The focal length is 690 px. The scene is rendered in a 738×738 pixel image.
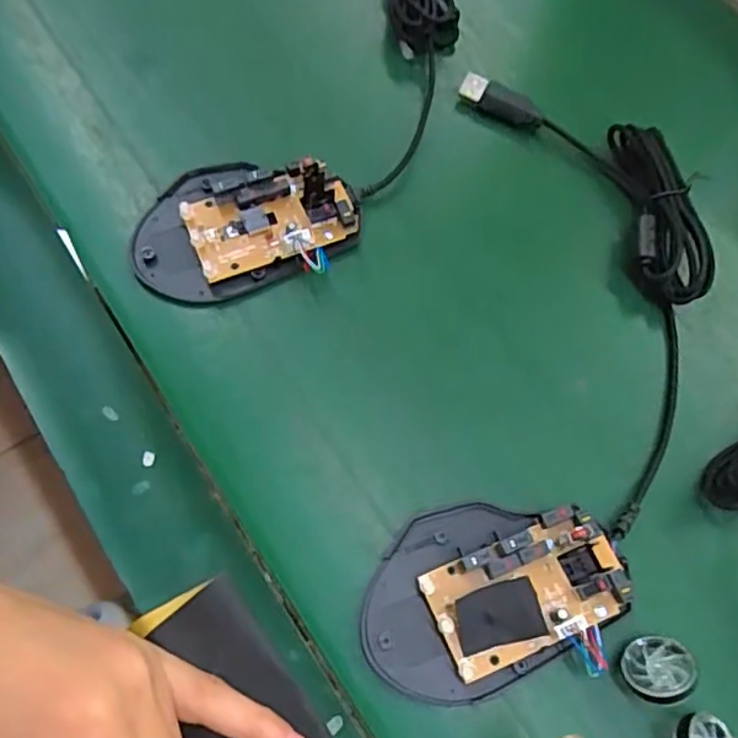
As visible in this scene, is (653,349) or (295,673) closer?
(295,673)

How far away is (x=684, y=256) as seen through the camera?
0.335 metres

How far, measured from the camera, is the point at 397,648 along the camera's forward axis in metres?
0.269

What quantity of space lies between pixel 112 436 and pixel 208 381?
49 millimetres

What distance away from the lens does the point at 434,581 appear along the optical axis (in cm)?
27.6

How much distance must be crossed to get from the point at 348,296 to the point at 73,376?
0.134m

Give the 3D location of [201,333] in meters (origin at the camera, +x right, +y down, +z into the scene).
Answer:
(-0.080, -0.015, 0.324)

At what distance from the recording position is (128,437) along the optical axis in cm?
29.9

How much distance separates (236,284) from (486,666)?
0.201m

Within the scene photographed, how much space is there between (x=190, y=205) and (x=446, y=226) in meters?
0.127

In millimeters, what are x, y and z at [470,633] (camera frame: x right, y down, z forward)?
(39, 105, 267)

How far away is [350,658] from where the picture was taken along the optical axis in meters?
0.271

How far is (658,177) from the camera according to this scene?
36.8 centimetres

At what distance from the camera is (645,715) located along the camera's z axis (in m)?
0.271

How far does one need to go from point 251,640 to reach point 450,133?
0.903 feet

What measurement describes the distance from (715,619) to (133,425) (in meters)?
0.261

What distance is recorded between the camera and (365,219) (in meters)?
0.352

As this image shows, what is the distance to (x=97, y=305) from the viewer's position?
1.077 feet

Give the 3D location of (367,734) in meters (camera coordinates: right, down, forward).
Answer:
(-0.001, 0.144, 0.259)
